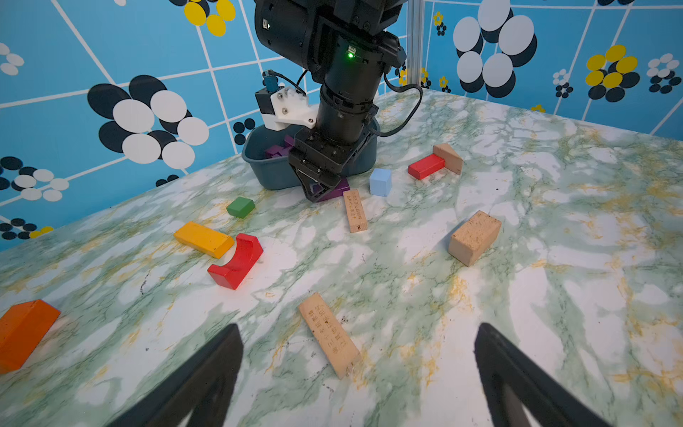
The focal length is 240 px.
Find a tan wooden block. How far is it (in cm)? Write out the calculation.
Position in the image: (342, 353)
Edges: (318, 341), (342, 327)
Span in the image = √((342 - 318)² + (341 - 327)²) = 28 px
True span ≈ 2.5 cm
Distance from the camera = focal length × true span / span in the image = 240 × 2.5 / 28 = 21.4 cm
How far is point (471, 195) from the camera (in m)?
0.368
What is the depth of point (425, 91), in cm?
73.5
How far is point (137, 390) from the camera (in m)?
0.220
